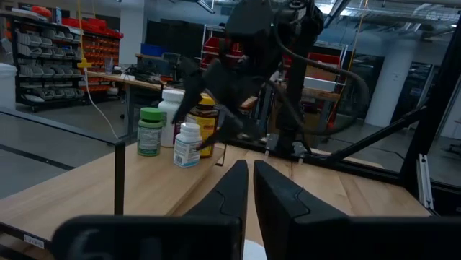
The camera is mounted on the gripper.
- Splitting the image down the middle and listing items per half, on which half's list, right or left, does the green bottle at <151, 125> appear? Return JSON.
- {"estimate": "left"}
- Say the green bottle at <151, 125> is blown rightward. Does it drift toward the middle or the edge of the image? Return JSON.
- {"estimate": "the middle"}
